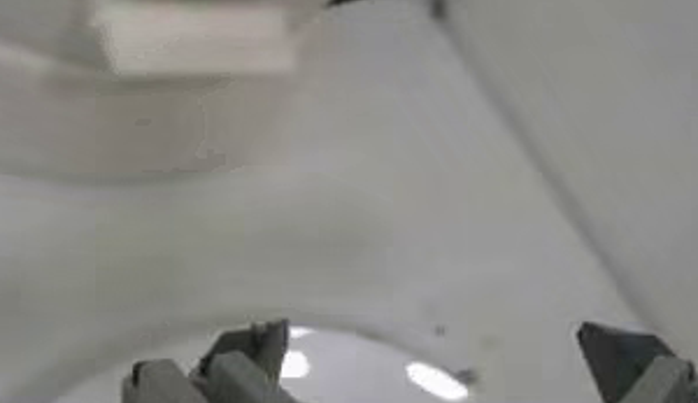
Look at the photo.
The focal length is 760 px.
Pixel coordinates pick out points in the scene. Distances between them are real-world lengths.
### Give me the direct distance from the spot at pixel 429,33 to the spot at pixel 450,345. Use a full sentence.
The vector from the spot at pixel 429,33 to the spot at pixel 450,345 has a length of 23.8 centimetres.

### What's the depth to the spot at pixel 650,269? Use a full sentence.
The scene depth at the spot at pixel 650,269 is 48.7 centimetres.

### Give me the range from the camera to the spot at pixel 36,96. Use a full sentence.
The distance between the lens and the spot at pixel 36,96 is 37.1 centimetres.

### what is distance between the spot at pixel 271,234 and the spot at pixel 650,269
Use a full sentence.
The 3D distance between the spot at pixel 271,234 and the spot at pixel 650,269 comes to 25.1 centimetres.

### Checking: how far is the spot at pixel 271,234 from my camera right now? Use a full sentence.
The distance from the camera to the spot at pixel 271,234 is 41.2 centimetres.

### Length of the straight line joining the spot at pixel 503,373 and the spot at pixel 464,222? Use a full sentence.
In the real scene, the spot at pixel 503,373 and the spot at pixel 464,222 are separated by 9.4 centimetres, point to point.

### What distance is the spot at pixel 464,222 from the camera at? Use a full sentence.
From the viewpoint of this photo, the spot at pixel 464,222 is 45.8 centimetres away.

